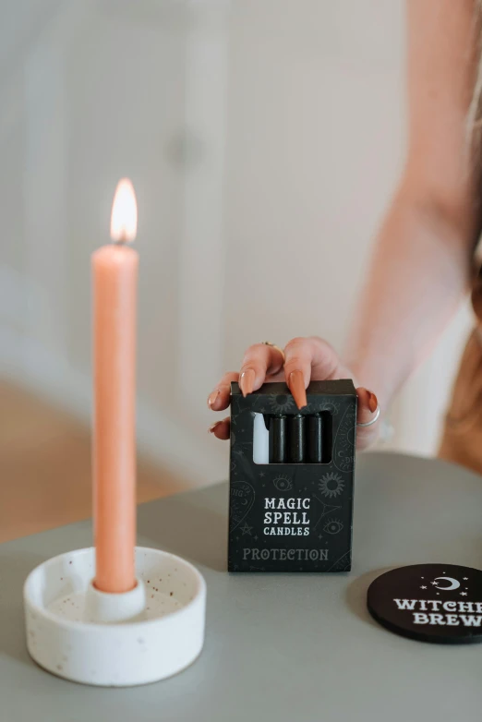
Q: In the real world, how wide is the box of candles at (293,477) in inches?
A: Somewhere near 2.9 in.
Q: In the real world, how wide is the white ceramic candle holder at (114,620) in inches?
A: Somewhere near 3.5 in.
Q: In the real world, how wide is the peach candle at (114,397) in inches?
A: Somewhere near 0.7 in.
